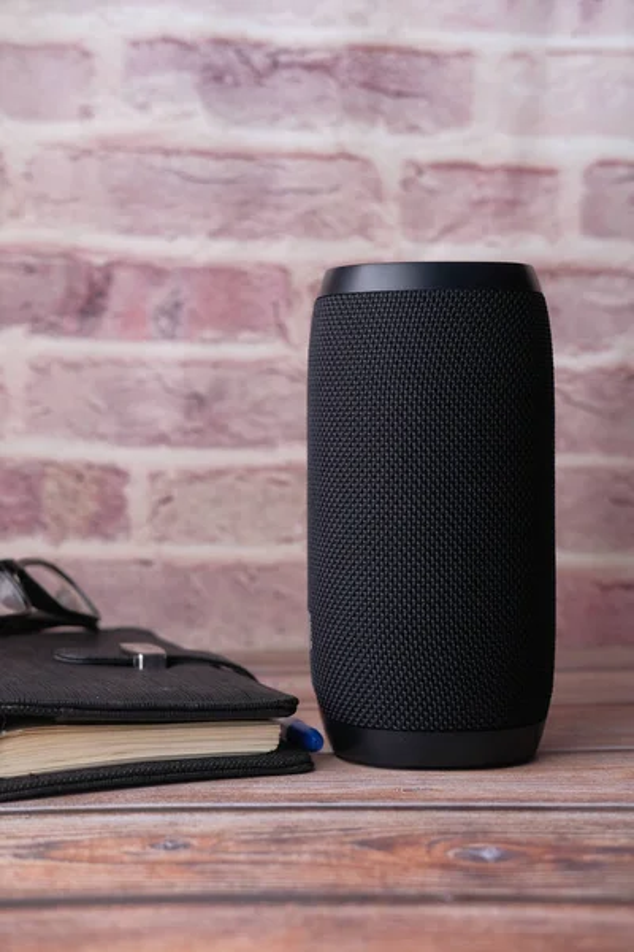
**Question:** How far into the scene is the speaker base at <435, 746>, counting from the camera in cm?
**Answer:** roughly 66 cm

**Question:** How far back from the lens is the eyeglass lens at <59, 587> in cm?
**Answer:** roughly 82 cm

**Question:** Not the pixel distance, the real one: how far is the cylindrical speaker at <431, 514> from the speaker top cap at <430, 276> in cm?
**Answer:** roughly 7 cm

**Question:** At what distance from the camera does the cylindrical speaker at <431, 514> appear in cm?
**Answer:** roughly 66 cm

